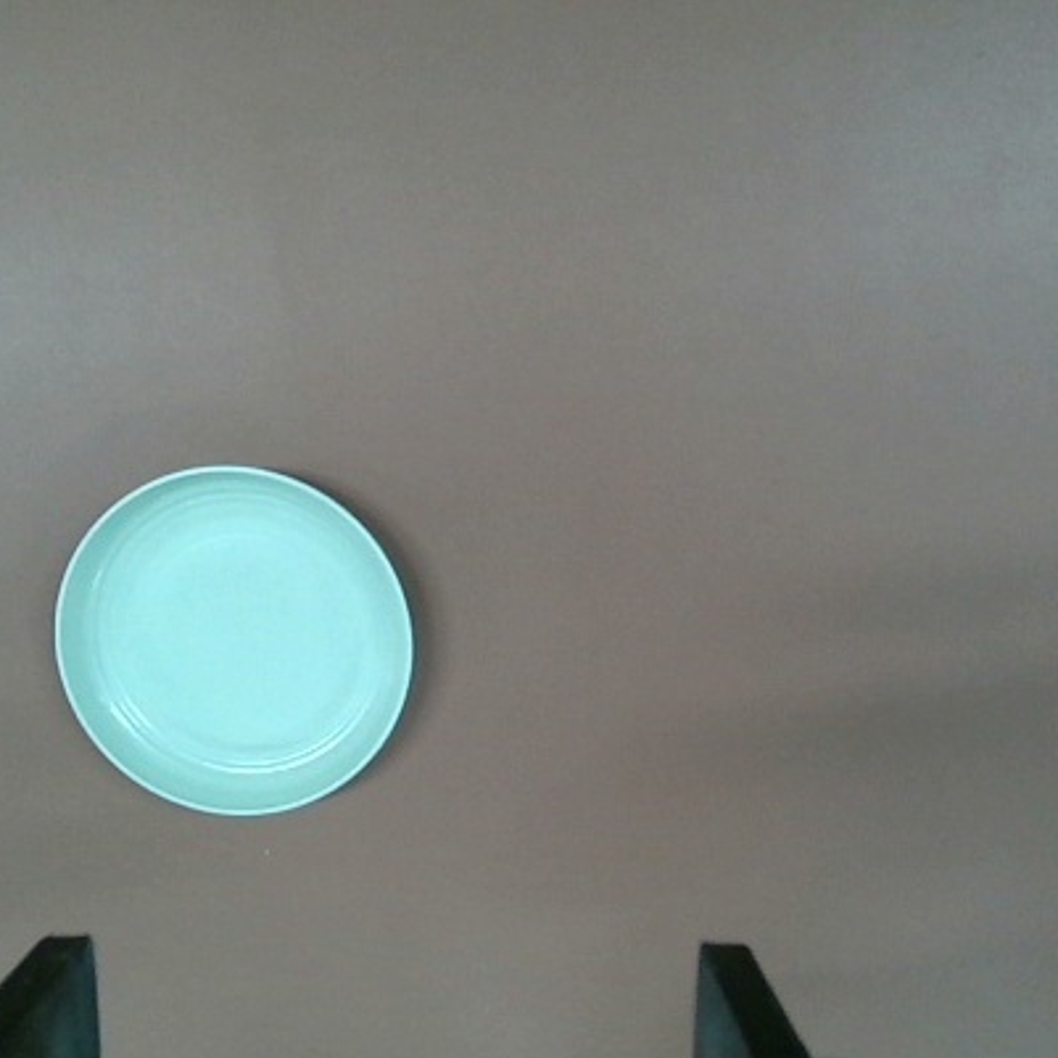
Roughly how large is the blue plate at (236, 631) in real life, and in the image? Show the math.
Physical size ≈ 19.6 cm
Edge pixels: (56, 641), (410, 641)
Size in pixels = 410 − 56 = 354 px
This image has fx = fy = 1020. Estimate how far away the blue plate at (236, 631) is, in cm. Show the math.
Distance from the camera = focal length × physical size ÷ size in pixels = 1020 × 19.6 ÷ 354 = 56.5 cm
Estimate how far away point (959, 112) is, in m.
0.521
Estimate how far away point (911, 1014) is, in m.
0.623
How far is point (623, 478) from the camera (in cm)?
56.3
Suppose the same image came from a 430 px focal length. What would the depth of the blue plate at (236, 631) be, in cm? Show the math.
Distance from the camera = focal length × physical size ÷ size in pixels = 430 × 19.6 ÷ 354 = 23.8 cm
